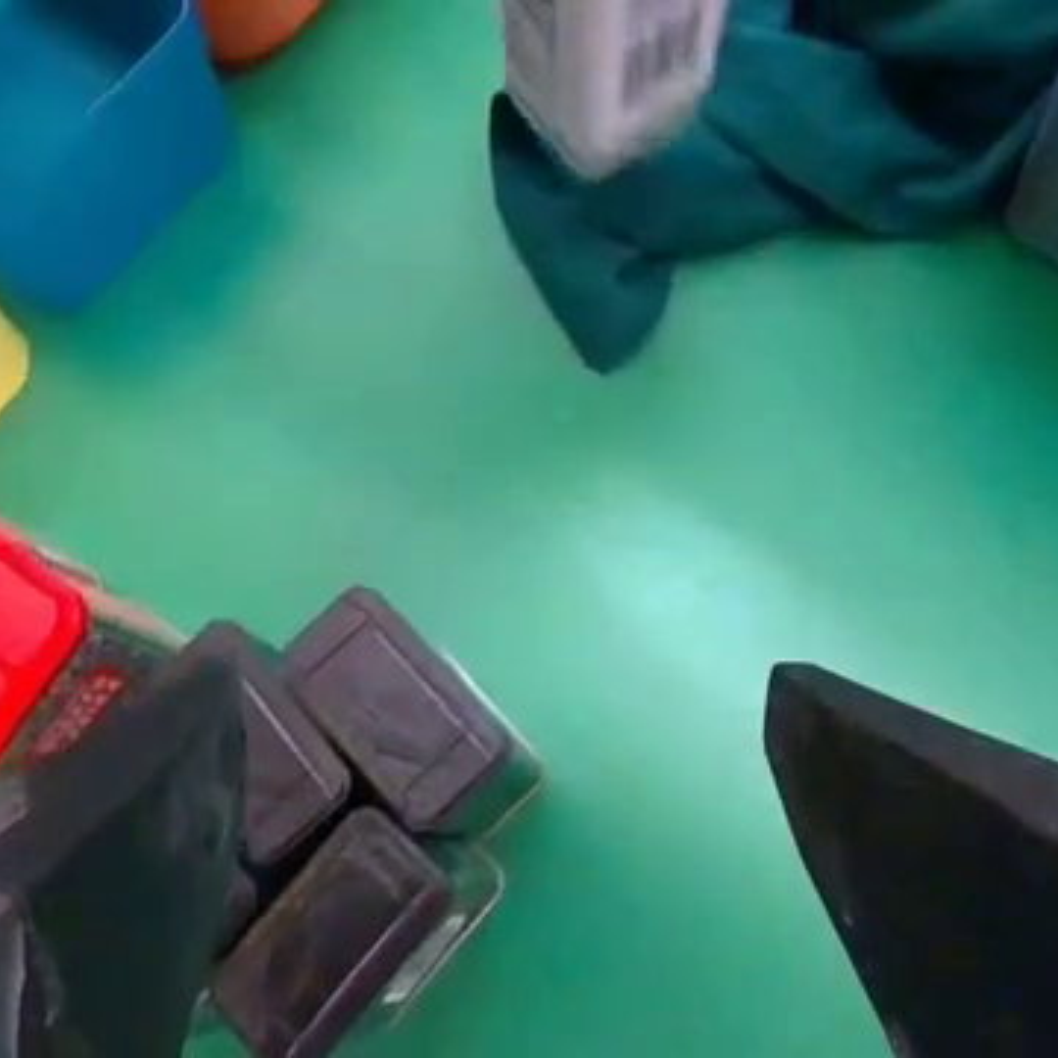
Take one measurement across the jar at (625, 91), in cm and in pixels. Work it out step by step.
True span: about 5.3 cm
Edges: (506, 91), (706, 91)
Span in the image = 706 - 506 = 200 px
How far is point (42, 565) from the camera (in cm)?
26.5
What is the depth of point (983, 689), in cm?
27.4
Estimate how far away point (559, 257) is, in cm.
33.4
